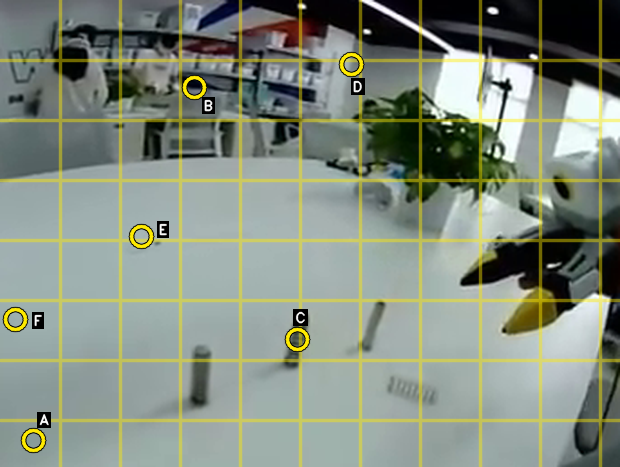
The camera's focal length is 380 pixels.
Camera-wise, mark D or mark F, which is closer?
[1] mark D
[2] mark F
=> [2]
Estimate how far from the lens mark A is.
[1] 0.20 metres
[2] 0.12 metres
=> [1]
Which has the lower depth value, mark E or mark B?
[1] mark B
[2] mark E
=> [2]
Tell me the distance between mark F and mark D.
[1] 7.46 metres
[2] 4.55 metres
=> [1]
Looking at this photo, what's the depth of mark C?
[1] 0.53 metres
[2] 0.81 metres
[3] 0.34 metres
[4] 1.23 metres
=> [3]
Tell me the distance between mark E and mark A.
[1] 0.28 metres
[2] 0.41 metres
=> [2]
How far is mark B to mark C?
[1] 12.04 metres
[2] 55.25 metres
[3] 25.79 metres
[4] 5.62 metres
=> [4]
